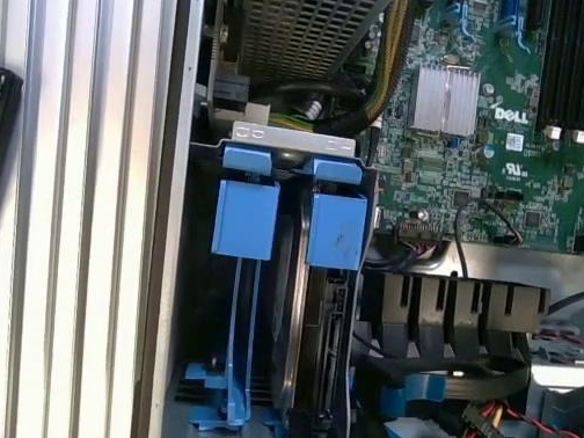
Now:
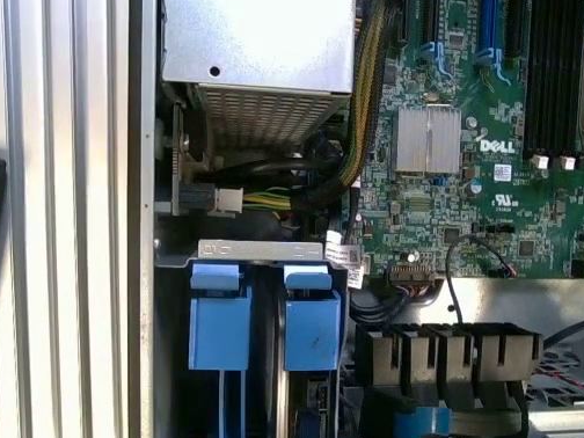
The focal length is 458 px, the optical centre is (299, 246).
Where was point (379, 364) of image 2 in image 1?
[389, 300]
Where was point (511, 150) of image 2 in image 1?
[524, 120]
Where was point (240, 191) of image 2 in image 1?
[267, 108]
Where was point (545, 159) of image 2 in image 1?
[557, 129]
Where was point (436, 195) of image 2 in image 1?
[449, 157]
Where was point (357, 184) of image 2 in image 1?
[378, 125]
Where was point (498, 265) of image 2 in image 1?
[505, 232]
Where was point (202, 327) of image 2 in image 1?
[228, 211]
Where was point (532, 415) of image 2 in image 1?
[534, 369]
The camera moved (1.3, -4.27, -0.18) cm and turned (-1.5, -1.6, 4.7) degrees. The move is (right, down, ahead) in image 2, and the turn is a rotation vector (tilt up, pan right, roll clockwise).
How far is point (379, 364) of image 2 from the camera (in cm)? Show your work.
Same point in image 1: (389, 300)
Lens distortion: small
Without the rotation = (389, 300) rotated by (1.5, 1.6, -4.7) degrees = (406, 280)
Disparity in y = 280 - 364 = -84 px
Pixels from centre = 280 - 246 = 34 px
Depth = (focal length * move down - pixels from centre * move ahead) / disparity = (458 * (-4.27) - 34 * (-0.18)) / (-84) = (-1955.66 - (-6.12)) / (-84) = -1949.54 / (-84) = 23.2 cm
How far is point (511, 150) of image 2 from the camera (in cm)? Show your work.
Same point in image 1: (524, 120)
Lens distortion: small
Without the rotation = (524, 120) rotated by (1.5, 1.6, -4.7) degrees = (530, 86)
Disparity in y = 86 - 150 = -64 px
Pixels from centre = 86 - 246 = -160 px
Depth = (focal length * move down - pixels from centre * move ahead) / disparity = (458 * (-4.27) - (-160) * (-0.18)) / (-64) = (-1955.66 - 28.8) / (-64) = -1984.46 / (-64) = 31.0 cm
